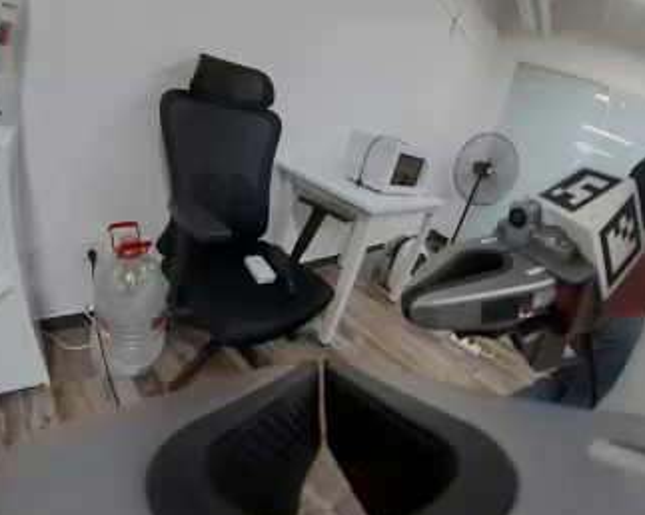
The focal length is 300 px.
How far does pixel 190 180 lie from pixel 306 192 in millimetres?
562

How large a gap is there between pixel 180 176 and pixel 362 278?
60.35 inches

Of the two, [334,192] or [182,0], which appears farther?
[334,192]

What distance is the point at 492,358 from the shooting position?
189.7 cm

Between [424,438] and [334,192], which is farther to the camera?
[334,192]

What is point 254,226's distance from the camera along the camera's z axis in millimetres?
1274

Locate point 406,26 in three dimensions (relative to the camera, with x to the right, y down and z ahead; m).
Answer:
(0.536, -1.419, 1.525)

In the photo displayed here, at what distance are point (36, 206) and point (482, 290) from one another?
1221mm

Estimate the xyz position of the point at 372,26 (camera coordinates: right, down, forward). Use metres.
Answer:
(0.284, -1.252, 1.360)

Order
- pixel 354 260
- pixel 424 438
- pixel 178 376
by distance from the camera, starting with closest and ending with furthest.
pixel 424 438 → pixel 178 376 → pixel 354 260

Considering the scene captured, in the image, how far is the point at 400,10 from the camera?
143.3 cm

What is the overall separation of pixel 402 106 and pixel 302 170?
968mm

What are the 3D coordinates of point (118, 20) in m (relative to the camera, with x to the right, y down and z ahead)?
(-0.652, -0.739, 0.671)

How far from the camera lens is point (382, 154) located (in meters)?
1.372

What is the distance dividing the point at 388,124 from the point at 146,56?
1.444 m

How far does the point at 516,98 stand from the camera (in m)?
2.817

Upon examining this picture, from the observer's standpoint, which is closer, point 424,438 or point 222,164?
point 424,438

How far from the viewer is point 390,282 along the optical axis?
2190mm

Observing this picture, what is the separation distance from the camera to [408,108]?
1.870 m

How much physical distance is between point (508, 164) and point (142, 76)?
3.300 meters

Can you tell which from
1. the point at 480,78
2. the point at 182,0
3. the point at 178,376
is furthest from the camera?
the point at 480,78

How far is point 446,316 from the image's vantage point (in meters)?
0.203

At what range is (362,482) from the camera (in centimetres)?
9.4
